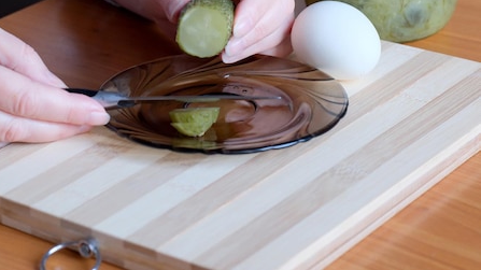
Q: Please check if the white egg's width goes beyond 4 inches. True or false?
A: False
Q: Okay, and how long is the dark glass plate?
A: 6.2 inches
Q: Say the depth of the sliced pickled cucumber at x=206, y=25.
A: 39.8 inches
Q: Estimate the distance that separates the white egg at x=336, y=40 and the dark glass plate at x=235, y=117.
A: 4.0 inches
